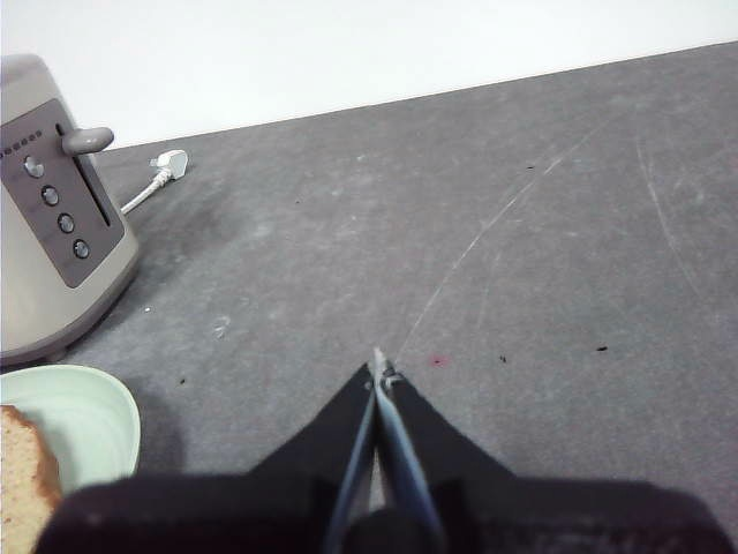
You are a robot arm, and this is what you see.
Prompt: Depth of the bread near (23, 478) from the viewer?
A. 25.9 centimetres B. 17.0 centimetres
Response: A.

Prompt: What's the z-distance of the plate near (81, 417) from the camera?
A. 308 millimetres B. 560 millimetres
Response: A.

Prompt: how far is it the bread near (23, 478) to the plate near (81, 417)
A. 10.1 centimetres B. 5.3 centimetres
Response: B.

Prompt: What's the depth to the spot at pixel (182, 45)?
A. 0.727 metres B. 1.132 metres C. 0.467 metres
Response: A.

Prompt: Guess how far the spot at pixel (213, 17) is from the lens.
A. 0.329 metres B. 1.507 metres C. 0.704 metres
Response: C.

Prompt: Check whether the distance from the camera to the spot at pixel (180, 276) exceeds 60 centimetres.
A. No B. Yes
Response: A.

